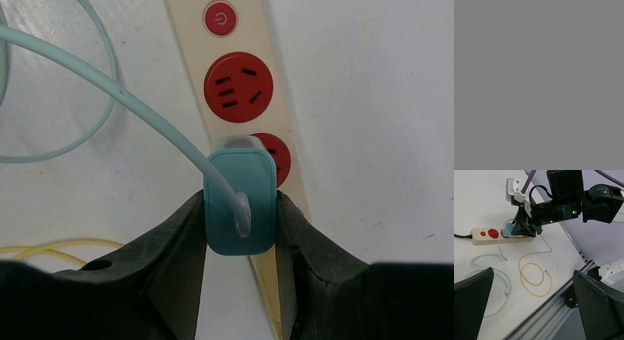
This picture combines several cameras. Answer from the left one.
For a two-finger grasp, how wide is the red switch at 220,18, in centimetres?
1.6 centimetres

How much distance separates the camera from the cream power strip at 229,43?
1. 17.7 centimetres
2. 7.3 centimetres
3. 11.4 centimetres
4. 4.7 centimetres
1

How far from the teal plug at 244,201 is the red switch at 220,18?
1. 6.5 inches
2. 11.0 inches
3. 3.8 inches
3

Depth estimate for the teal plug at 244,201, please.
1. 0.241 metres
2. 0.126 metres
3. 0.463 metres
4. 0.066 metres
2

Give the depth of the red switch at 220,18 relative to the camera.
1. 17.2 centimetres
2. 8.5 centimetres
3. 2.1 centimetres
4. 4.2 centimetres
1

